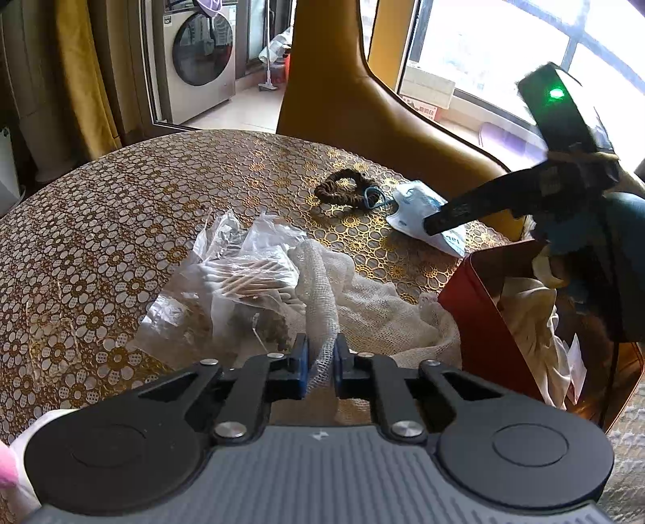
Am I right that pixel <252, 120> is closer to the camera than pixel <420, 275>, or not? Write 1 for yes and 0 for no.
0
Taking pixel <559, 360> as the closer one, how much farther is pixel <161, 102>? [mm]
1052 mm.
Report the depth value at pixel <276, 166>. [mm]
343 mm.
